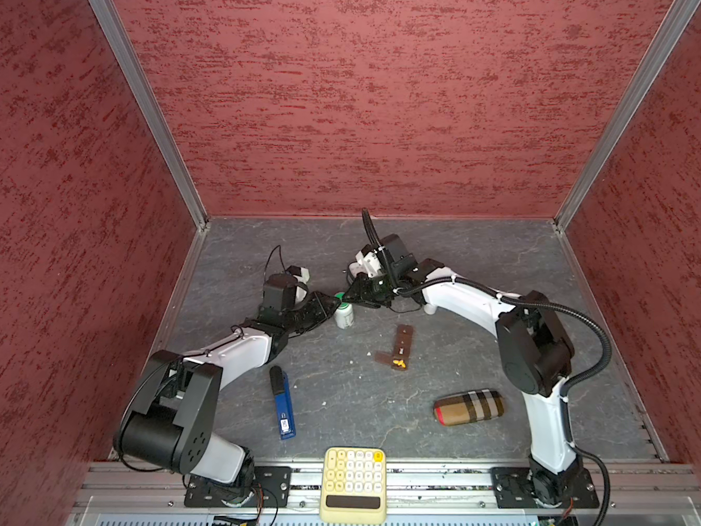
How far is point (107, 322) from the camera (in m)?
0.83
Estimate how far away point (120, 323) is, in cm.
87.8
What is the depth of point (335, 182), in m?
1.16
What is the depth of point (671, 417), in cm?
83.0
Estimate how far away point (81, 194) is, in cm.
75.1
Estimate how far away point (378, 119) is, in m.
0.99
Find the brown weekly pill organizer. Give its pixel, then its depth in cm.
(399, 359), 92.6 cm
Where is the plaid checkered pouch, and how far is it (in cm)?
(462, 408), 82.8 cm
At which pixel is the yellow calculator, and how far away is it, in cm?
(354, 483), 74.3 cm
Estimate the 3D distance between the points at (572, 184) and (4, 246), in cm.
134.0
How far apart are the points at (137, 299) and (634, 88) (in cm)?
131.3
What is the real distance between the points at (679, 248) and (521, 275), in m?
0.38
